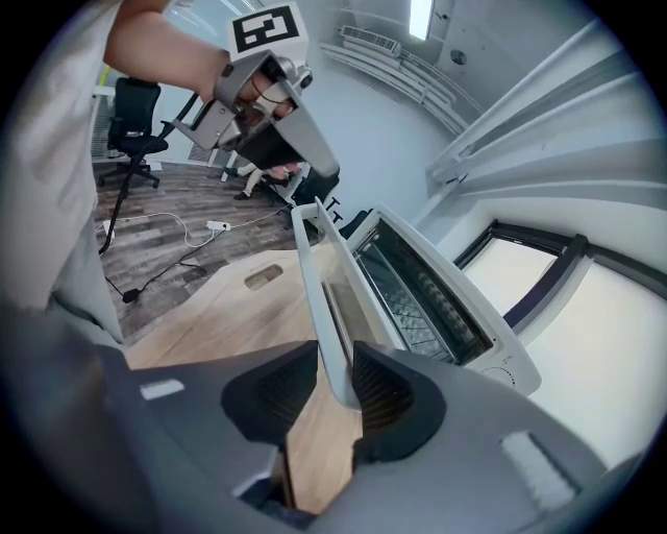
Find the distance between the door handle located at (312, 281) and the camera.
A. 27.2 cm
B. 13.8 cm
B. 13.8 cm
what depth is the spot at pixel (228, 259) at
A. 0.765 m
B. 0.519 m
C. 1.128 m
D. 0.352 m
C. 1.128 m
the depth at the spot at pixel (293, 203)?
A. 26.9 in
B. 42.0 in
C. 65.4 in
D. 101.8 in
D. 101.8 in
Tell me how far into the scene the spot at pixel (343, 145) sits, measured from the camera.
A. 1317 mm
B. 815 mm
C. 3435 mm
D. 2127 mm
D. 2127 mm
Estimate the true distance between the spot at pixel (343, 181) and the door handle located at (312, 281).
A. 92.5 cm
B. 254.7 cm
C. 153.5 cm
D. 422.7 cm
B. 254.7 cm
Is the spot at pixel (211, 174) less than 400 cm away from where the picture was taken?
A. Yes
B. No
A. Yes
